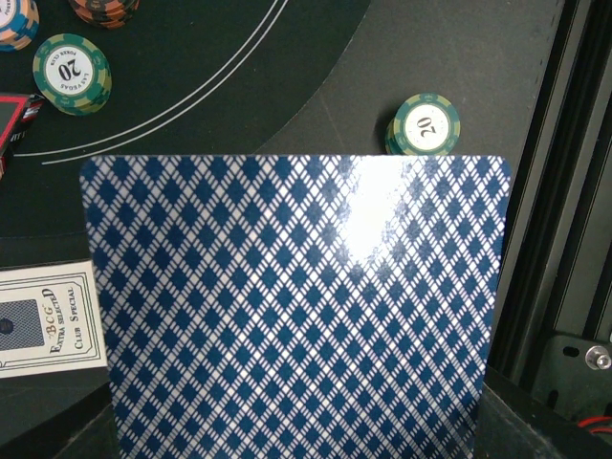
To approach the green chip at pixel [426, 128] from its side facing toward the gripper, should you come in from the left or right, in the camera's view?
left
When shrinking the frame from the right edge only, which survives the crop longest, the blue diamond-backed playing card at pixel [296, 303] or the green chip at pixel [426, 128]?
the blue diamond-backed playing card
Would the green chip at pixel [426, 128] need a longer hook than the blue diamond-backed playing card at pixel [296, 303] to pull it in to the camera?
yes
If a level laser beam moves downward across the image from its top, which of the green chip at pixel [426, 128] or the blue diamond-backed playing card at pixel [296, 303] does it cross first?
the green chip
